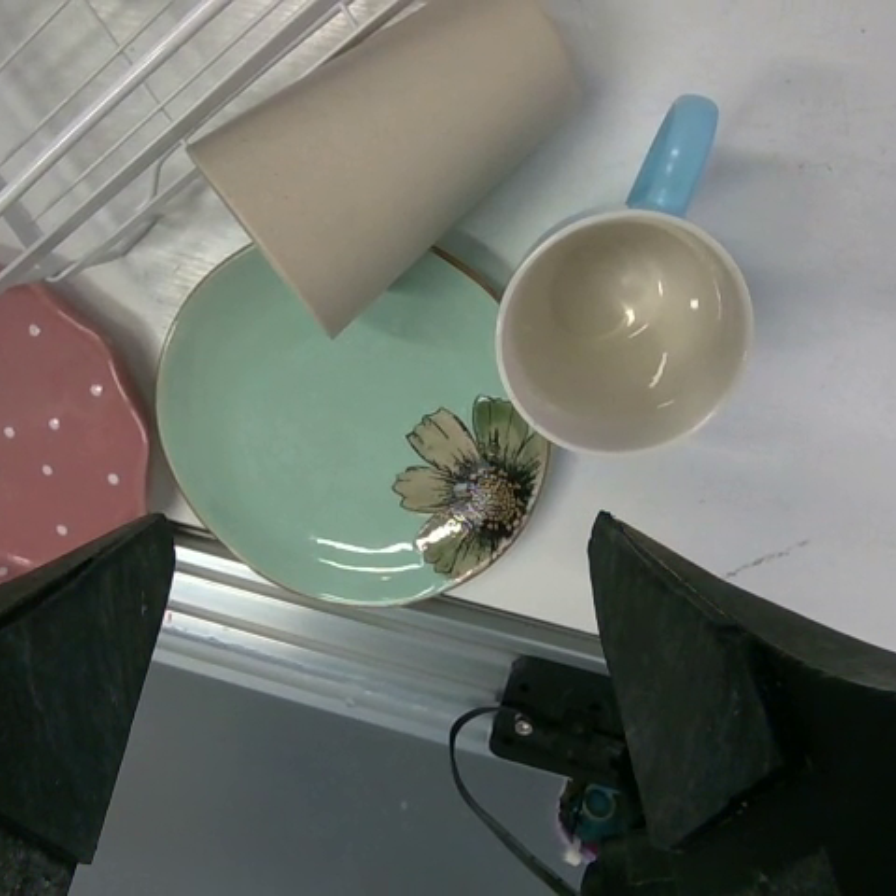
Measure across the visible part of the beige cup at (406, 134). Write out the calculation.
True size ≈ 6.9 cm
Opposite edges: (346, 54), (464, 212)
Size in the image = √((464 − 346)² + (212 − 54)²) = 197 px
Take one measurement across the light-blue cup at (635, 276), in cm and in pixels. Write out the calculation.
True size ≈ 7.4 cm
Opposite edges: (577, 220), (740, 376)
Size in the image = √((740 − 577)² + (376 − 220)²) = 226 px
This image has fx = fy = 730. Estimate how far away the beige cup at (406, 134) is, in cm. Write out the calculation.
Depth = focal length × true size / size in the image = 730 × 6.9 / 197 = 25.6 cm
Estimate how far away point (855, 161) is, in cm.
29.9
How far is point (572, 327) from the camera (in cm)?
32.7
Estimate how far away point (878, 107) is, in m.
0.29
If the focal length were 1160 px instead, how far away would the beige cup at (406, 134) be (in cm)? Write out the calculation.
Depth = focal length × true size / size in the image = 1160 × 6.9 / 197 = 40.6 cm
